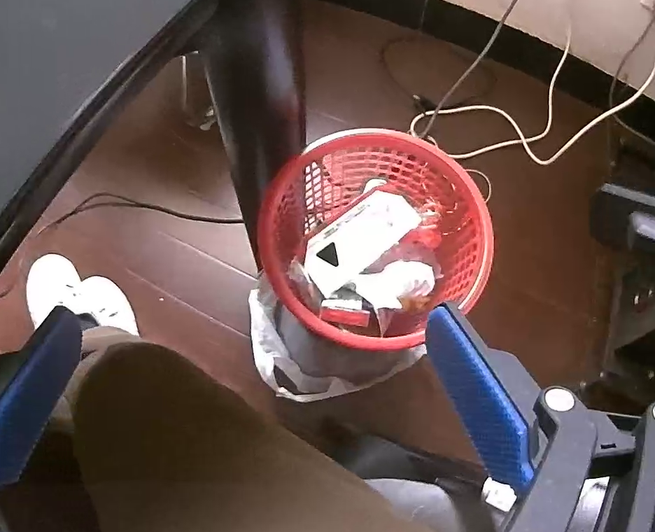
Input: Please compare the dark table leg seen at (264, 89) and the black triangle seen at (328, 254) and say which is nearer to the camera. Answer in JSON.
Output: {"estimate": "dark table leg"}
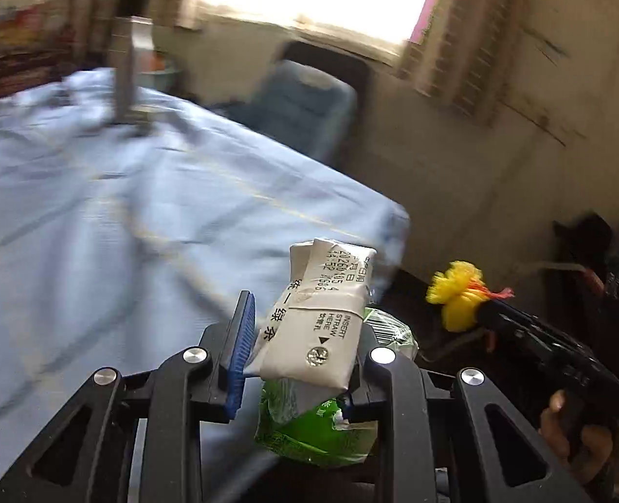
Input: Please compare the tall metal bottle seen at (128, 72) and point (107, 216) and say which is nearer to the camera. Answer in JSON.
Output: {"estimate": "point (107, 216)"}
